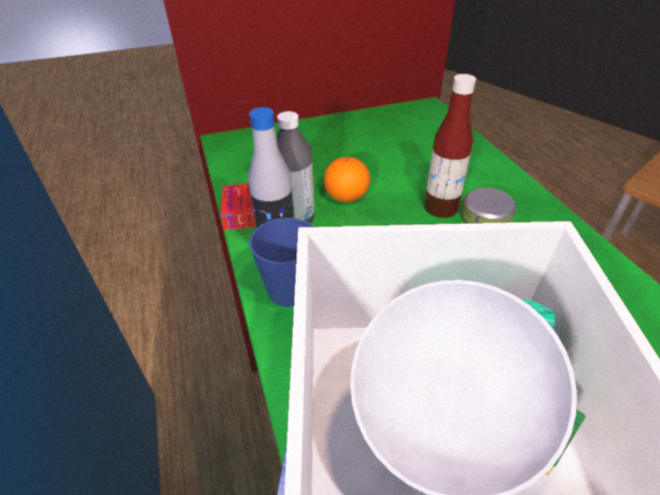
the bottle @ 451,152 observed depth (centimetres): 69.5
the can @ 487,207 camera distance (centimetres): 74.4
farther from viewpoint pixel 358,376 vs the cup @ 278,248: cup @ 278,248
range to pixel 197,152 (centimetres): 279.3
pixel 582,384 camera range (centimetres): 46.4
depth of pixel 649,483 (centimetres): 36.9
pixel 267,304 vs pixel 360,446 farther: pixel 267,304
